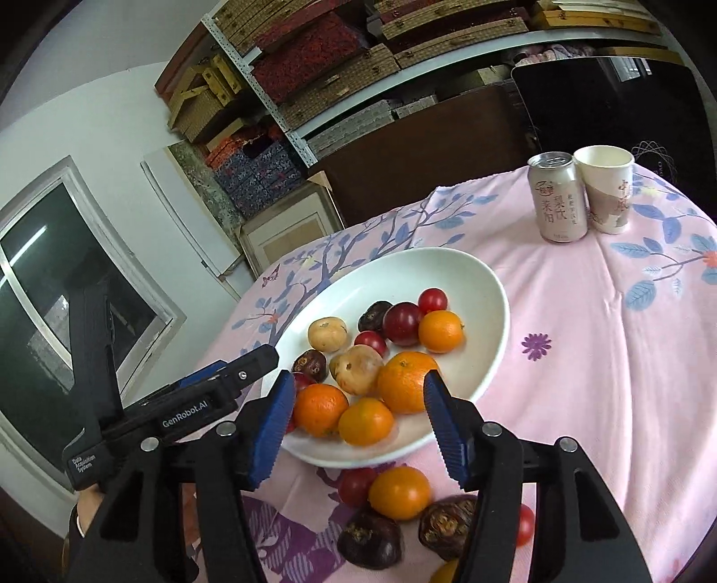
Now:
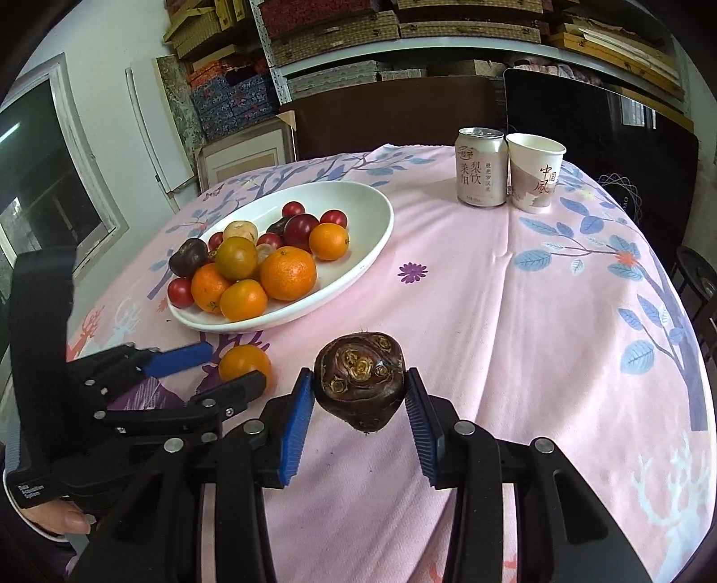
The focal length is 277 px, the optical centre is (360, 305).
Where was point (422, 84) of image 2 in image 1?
[440, 111]
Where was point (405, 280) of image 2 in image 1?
[532, 357]
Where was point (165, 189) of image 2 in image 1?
[214, 273]
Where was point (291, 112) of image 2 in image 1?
[322, 173]
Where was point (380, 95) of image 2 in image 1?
[402, 134]
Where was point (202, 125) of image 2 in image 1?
[235, 203]
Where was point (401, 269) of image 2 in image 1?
[524, 345]
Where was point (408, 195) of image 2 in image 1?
[493, 248]
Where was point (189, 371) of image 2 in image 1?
[313, 501]
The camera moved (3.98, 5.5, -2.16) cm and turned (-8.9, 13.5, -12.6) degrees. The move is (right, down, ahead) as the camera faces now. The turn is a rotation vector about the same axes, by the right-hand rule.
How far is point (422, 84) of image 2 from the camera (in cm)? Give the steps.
Same point in image 1: (440, 111)
Lens distortion: too large to triangulate
Depth ≈ 75.3 cm
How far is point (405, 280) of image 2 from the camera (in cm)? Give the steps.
Same point in image 1: (532, 357)
Lens distortion: too large to triangulate
Depth ≈ 23.4 cm
